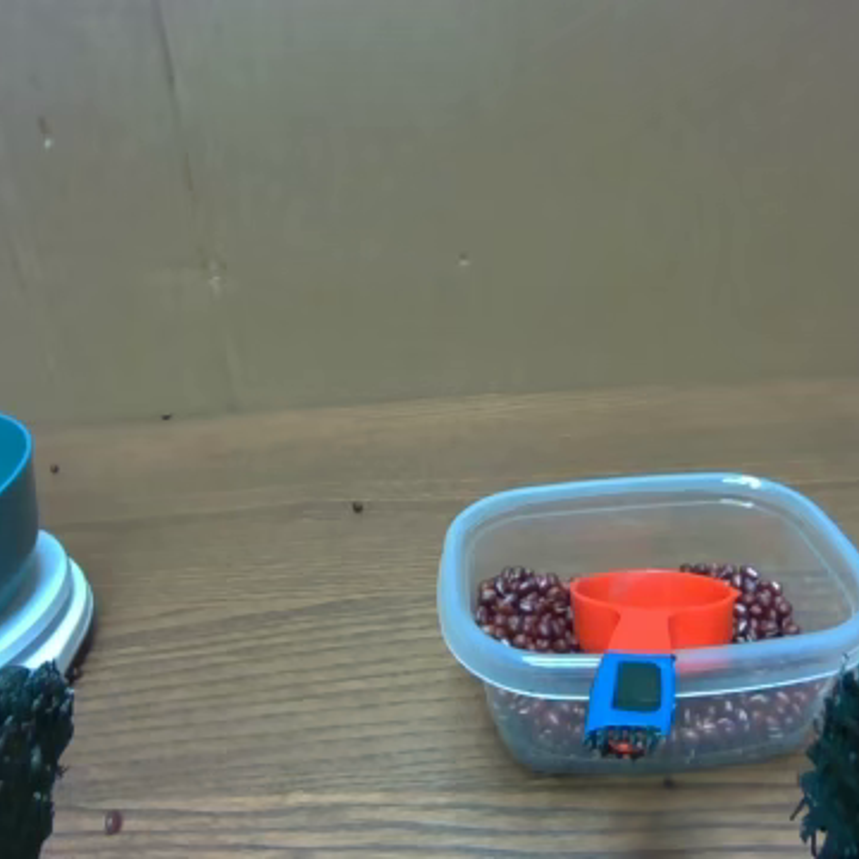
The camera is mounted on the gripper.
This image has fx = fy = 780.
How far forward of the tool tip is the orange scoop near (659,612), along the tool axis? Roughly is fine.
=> 6 in
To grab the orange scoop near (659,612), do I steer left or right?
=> right
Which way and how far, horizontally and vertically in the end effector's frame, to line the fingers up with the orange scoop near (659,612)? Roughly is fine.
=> right: 3 in, then down: 4 in
